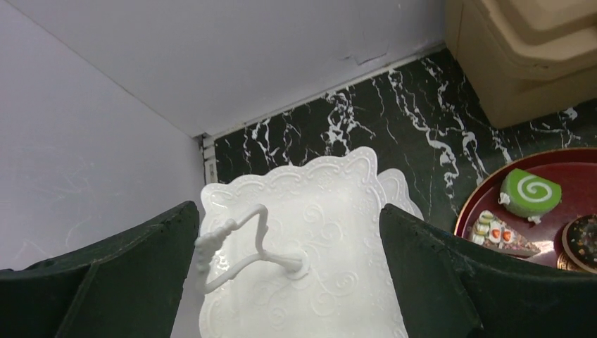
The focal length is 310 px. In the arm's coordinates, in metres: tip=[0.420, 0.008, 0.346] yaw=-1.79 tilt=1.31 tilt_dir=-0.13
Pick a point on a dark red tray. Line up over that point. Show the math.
Dark red tray: at (567, 165)
Going straight down, the gripper lands at: (367, 273)
Offset right in the picture ≈ 0.275 m
Offset up in the picture ≈ 0.126 m
Picture right, in the arm's axes = (cos(yaw), sin(yaw)) = (cos(-1.79), sin(-1.79)) = (-0.217, -0.976)
Picture up, in the arm's axes = (-sin(yaw), cos(yaw)) = (0.976, -0.217)
Move = offset right * picture right + offset up * picture up = 0.275 * (-0.217, -0.976) + 0.126 * (0.976, -0.217) = (0.063, -0.296) m
Goal = tip + move = (0.420, 0.008) + (0.063, -0.296) = (0.483, -0.288) m
Length of the move = sqrt(0.063^2 + (-0.296)^2) = 0.303 m
Already lined up (within 0.02 m)? 0.303 >= 0.02, so no
